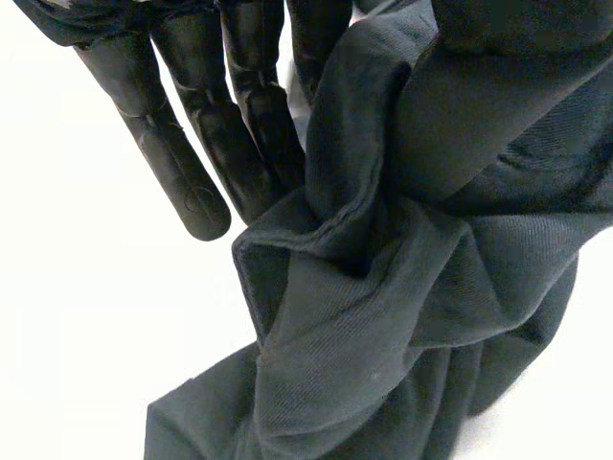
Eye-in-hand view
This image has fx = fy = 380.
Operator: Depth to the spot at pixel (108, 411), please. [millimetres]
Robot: I'd estimate 415 mm.
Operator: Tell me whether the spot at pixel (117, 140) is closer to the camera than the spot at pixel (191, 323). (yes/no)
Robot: no
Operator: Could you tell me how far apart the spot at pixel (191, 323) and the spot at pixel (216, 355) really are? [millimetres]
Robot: 116 mm
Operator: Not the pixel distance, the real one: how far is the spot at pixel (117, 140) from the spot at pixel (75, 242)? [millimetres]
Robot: 170 mm or so.
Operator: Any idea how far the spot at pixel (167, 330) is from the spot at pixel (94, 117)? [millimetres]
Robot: ~338 mm
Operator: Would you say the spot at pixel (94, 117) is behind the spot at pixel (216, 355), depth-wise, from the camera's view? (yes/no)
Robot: yes
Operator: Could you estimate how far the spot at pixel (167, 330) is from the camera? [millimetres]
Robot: The depth is 526 mm.
